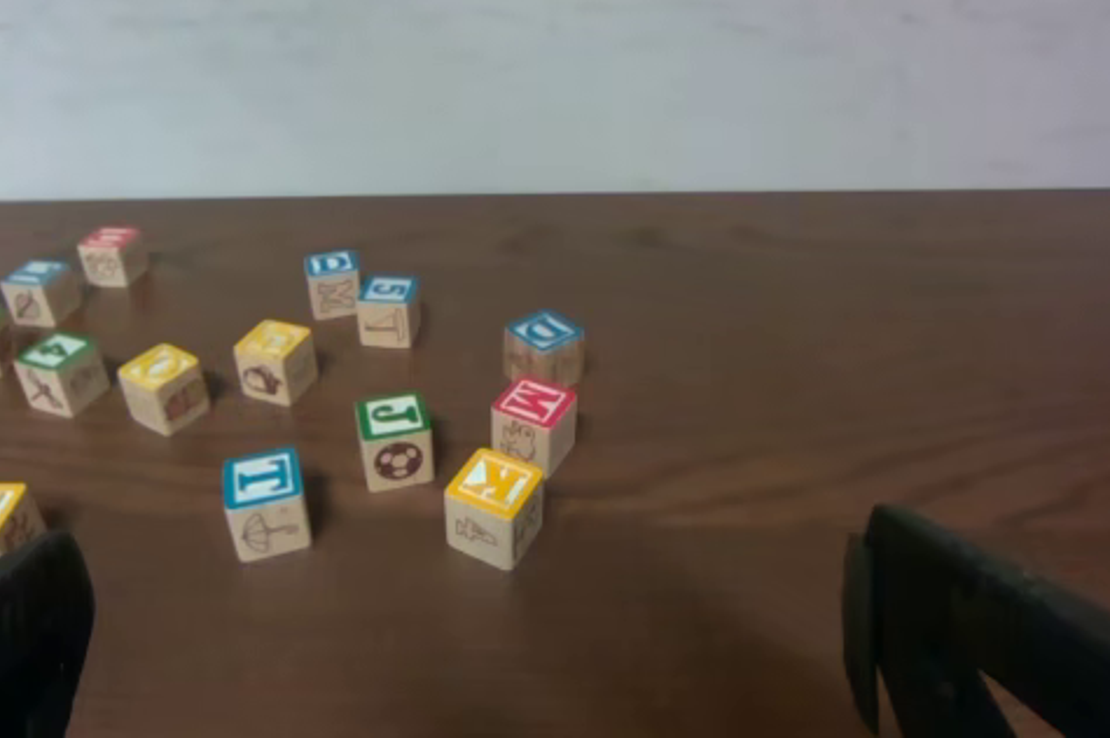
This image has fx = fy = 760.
Tell me the distance from the camera to the yellow block at x=496, y=482. Give it in inches. Roughly is fine.
Roughly 12 inches
In this image, is the yellow block at x=496, y=482 narrower than 2 inches?
Yes
I'm wondering whether the blue-lettered cube at x=262, y=496 is less wide than 0.6 inches.
No
